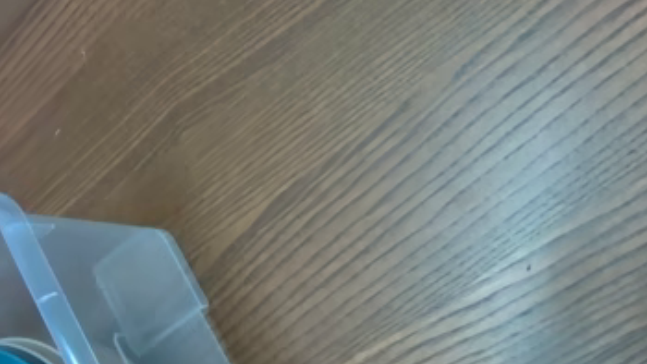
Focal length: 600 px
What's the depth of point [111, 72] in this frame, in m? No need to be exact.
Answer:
The camera is 0.49 meters from point [111, 72].
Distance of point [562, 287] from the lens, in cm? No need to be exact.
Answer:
Depth: 33 centimeters.
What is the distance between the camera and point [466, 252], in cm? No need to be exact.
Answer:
Approximately 36 centimeters.
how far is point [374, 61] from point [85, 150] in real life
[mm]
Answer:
Roughly 243 millimeters in a straight line.
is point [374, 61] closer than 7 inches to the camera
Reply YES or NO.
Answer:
NO.
